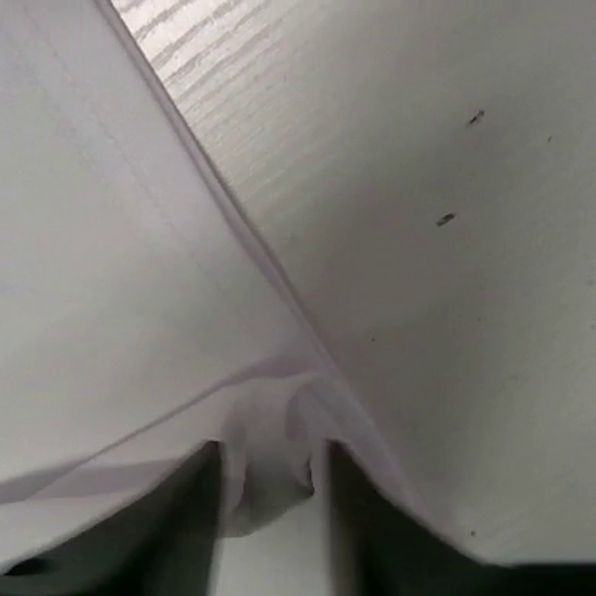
Find the distance between the white cloth seen at [33, 237] and the camera. Use mm.
roughly 145 mm
What's the sideways correction so the jaws line up with the white cloth seen at [33, 237] in mm?
57 mm left
